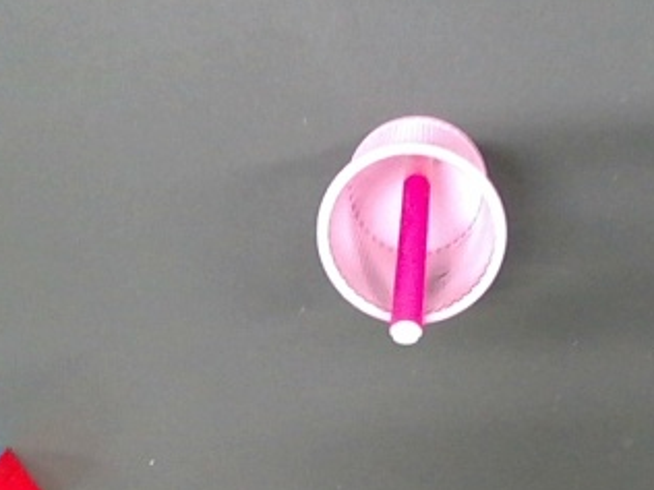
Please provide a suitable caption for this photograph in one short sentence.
A bright pink stick rests inside a pale pink cup on a dark grey surface.

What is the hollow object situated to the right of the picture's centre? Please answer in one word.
Cup

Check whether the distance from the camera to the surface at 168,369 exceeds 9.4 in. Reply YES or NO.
YES

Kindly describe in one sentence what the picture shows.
The picture shows a view from above of a light pink cup with a white rim holding a magenta stick with a white end, on a plain dark grey surface, with part of a red object visible in the bottom left corner.

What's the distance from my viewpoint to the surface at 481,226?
~17 in

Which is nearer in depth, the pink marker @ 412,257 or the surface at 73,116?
The pink marker @ 412,257

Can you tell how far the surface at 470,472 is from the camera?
~21 in

